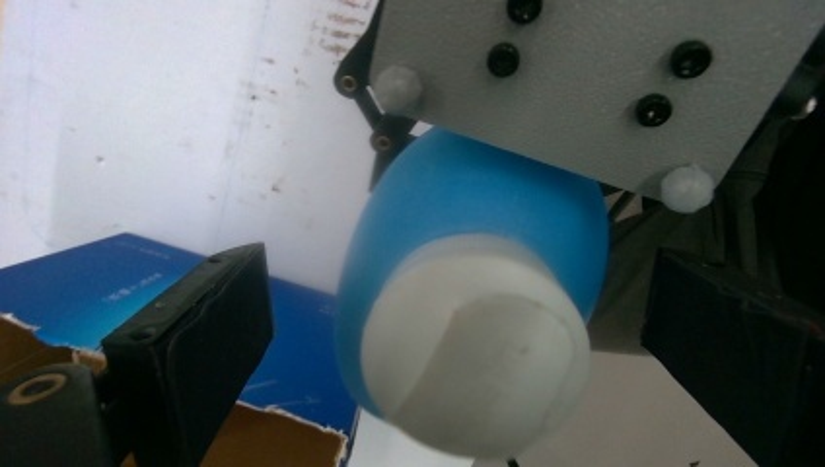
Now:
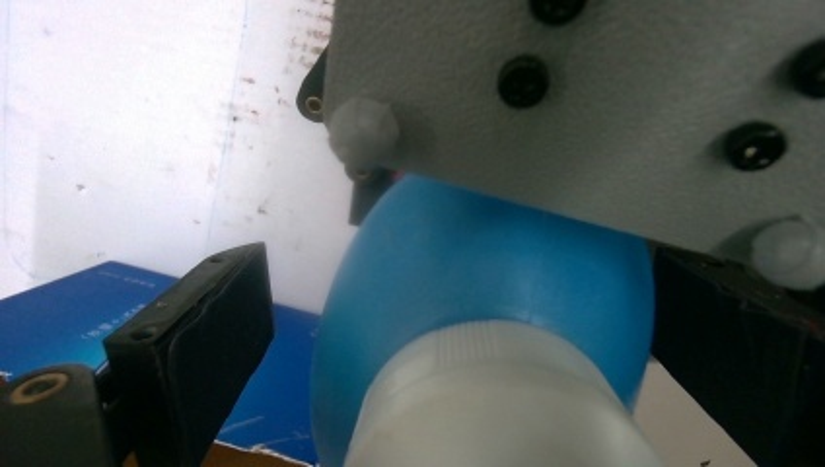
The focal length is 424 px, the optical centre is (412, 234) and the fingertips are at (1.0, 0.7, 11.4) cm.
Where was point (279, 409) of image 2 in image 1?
[290, 375]
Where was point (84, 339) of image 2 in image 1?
[104, 302]
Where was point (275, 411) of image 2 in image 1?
[287, 376]
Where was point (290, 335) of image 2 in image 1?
[302, 310]
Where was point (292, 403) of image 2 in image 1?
[304, 371]
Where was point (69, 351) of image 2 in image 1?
[90, 312]
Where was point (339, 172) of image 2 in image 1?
[357, 149]
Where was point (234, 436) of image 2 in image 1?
[250, 397]
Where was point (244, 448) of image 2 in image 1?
[259, 407]
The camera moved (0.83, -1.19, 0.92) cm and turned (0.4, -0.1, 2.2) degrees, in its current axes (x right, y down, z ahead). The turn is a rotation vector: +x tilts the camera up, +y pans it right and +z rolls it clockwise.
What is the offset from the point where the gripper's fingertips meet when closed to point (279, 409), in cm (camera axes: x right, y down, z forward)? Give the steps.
Match in image 1: (290, 375)
Lens distortion: small
Without the rotation = (290, 375) rotated by (-0.4, 0.1, -2.2) degrees = (296, 383)
Parallax in y = 383 - 409 = -26 px
Pixels from centre = 383 - 234 = 149 px
Depth = (focal length · move down - pixels from centre · move ahead) / parallax = (424 · (-1.19) - 149 · 0.92) / (-26) = (-504.56 - 137.08) / (-26) = -641.64 / (-26) = 24.7 cm
Right of the camera ≈ -7.9 cm
Down from the camera ≈ 10.3 cm
From the fingertips = (right, down, depth) - fingertips = (-7.9, 10.3, 24.7) - (1.0, 0.7, 11.4) = (-8.9, 9.6, 13.3) cm
Would the fingertips close on that exact spot? no
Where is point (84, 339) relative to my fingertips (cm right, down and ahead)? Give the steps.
Match in image 1: (104, 302)
Lens distortion: small
Without the rotation = (104, 302) rotated by (-0.4, 0.1, -2.2) degrees = (108, 317)
Parallax in x = 108 - 84 = 24 px
Pixels from centre = 108 - 412 = -304 px
Depth = (focal length · move right - pixels from centre · move ahead) / parallax = (424 · 0.83 - (-304) · 0.92) / 24 = (351.92 - (-279.68)) / 24 = 631.6 / 24 = 26.3 cm
Right of the camera ≈ -20.6 cm
Down from the camera ≈ 6.6 cm
From the fingertips = (right, down, depth) - fingertips = (-20.6, 6.6, 26.3) - (1.0, 0.7, 11.4) = (-21.6, 5.9, 14.9) cm
Would the fingertips close on that exact spot? no
